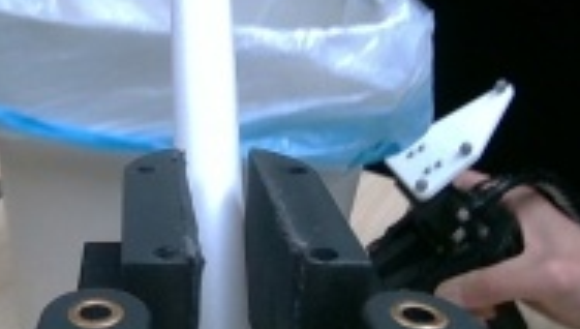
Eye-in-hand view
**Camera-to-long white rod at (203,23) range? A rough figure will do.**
approx. 12 centimetres

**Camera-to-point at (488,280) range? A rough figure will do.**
approx. 42 centimetres

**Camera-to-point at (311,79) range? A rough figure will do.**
approx. 27 centimetres

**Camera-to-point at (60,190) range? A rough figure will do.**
approx. 30 centimetres

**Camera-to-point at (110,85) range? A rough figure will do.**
approx. 26 centimetres

